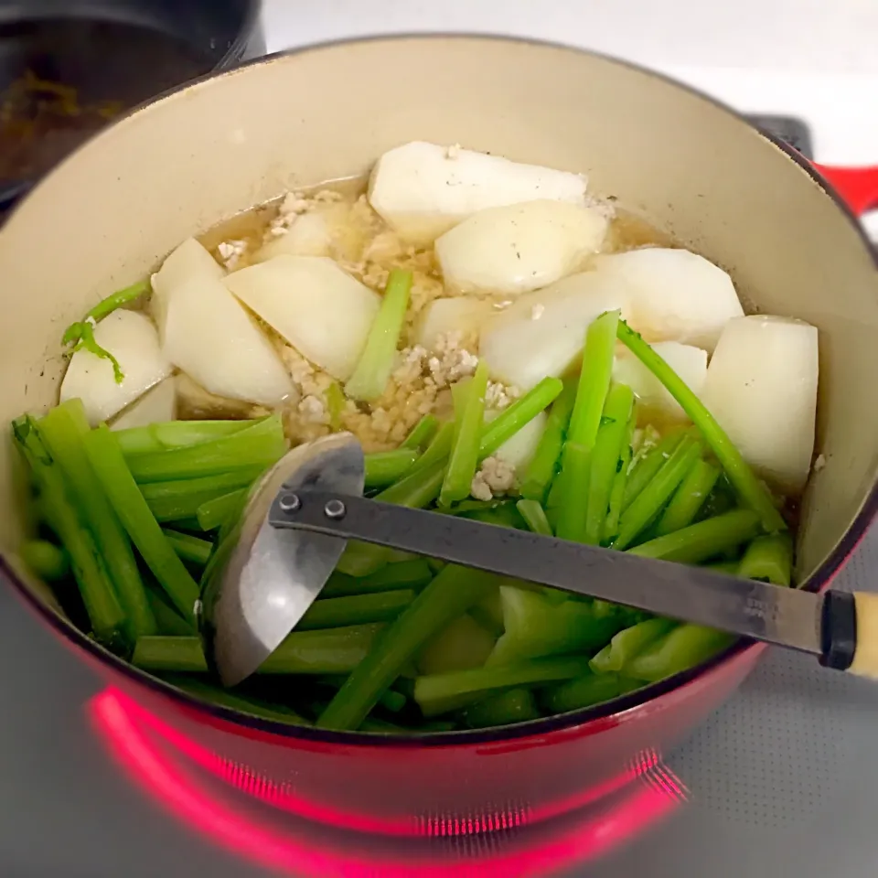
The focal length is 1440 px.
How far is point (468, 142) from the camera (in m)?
0.469
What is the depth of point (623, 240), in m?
0.465
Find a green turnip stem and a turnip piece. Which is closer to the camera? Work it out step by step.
Green turnip stem: pixel (278, 662), depth ≈ 34.7 cm
Turnip piece: pixel (456, 187), depth ≈ 45.6 cm
Depths: 34.7 < 45.6
Closer: green turnip stem
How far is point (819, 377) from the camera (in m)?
0.407
